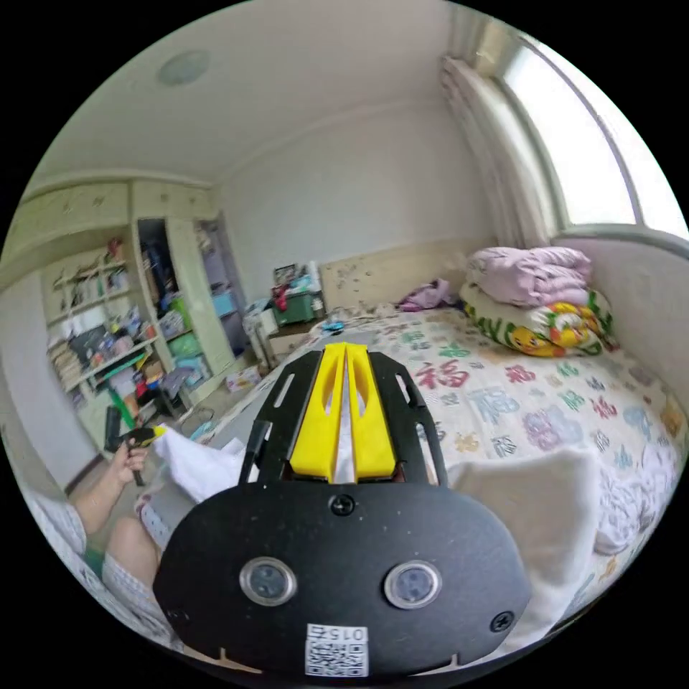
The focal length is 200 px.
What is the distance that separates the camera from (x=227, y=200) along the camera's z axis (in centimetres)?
258.4

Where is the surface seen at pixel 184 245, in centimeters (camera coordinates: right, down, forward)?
(-244.3, -156.1, 227.2)

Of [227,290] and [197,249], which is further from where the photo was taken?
[227,290]

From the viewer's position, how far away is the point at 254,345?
279.7 cm

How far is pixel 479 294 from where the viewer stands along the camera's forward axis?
4.655 ft

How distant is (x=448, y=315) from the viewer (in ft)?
5.843

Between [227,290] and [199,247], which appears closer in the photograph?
[199,247]

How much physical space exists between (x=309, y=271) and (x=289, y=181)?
4.756 ft

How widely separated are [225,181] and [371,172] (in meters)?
2.546

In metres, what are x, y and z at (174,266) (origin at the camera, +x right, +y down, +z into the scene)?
(-2.491, -1.193, 2.192)

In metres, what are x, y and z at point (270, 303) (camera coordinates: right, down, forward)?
(-1.069, -0.646, 2.754)

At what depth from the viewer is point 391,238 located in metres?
2.348

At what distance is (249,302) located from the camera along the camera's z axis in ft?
10.539

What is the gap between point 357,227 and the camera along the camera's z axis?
7.890ft

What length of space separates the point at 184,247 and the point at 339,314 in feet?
8.688

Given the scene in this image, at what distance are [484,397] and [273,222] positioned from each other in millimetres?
3305

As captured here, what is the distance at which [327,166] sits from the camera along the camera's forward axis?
2.121 metres

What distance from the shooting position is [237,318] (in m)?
3.514

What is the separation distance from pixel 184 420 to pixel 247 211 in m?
3.274

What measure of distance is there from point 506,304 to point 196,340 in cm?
364.9
